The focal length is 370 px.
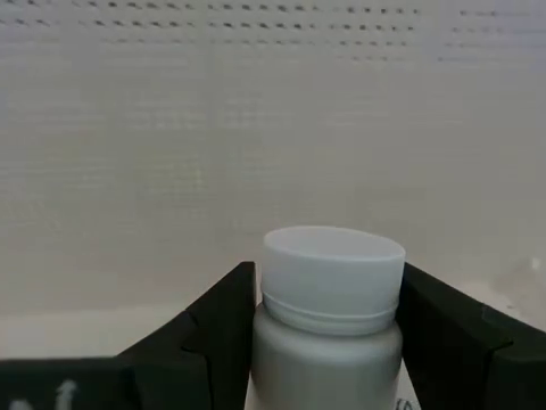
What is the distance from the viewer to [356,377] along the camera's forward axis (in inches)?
2.93

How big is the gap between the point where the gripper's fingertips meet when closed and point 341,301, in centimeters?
3.7

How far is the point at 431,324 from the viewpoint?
0.250 ft

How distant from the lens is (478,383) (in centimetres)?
6.1

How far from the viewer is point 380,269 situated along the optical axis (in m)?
0.075

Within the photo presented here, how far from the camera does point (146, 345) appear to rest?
6.3cm

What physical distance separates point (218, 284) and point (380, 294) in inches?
1.51

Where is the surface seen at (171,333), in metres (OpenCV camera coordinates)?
(-0.018, 0.023, 0.066)

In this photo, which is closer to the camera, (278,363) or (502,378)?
(502,378)

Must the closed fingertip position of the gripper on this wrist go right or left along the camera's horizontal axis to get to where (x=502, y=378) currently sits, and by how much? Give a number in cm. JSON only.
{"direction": "right", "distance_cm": 2.2}

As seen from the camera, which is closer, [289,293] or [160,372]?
[160,372]

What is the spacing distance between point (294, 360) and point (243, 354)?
15 mm

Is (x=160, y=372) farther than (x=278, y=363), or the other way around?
(x=278, y=363)

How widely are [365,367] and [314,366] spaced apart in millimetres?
11

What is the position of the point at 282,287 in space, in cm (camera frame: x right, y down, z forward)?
(0.2, 1.7, 7.7)

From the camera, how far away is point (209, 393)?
0.062 metres

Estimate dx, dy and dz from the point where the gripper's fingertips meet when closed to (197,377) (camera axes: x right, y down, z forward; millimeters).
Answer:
(-25, 6, -53)

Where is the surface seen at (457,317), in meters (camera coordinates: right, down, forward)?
(0.035, 0.021, 0.068)

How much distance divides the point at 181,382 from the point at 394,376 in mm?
54

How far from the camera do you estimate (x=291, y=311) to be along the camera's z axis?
0.075 metres

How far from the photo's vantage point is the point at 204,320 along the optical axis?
0.070 meters

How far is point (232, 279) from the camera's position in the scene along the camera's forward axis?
0.092 metres
